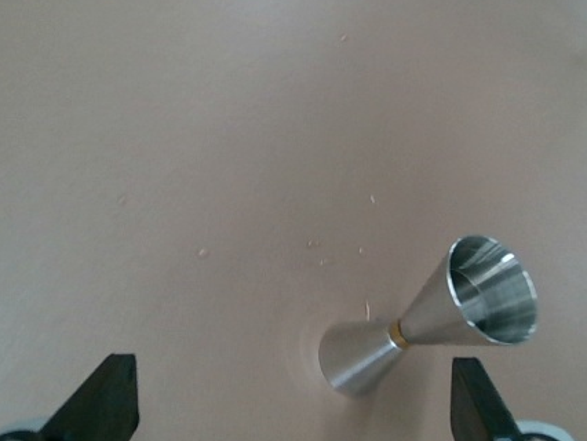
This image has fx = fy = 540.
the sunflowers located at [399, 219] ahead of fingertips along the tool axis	No sunflowers in view.
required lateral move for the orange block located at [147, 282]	Not in the image.
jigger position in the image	[429, 325]
